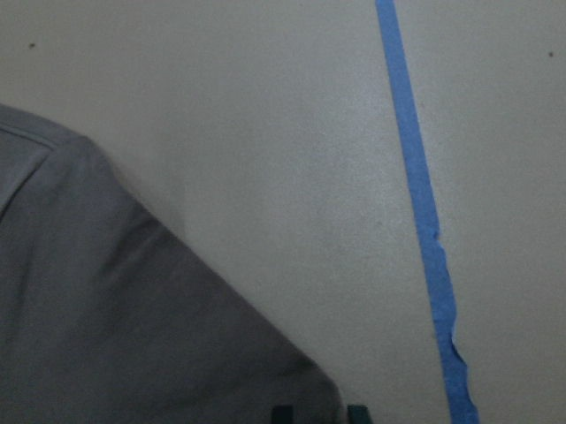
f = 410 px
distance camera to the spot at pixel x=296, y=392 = 16.1 cm
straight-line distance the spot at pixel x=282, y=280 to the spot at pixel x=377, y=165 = 7.1 cm
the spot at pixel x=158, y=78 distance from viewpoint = 23.4 cm
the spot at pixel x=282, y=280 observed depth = 18.0 cm
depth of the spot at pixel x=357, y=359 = 16.4 cm
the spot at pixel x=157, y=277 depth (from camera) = 18.7 cm
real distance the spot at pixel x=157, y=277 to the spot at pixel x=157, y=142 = 7.4 cm
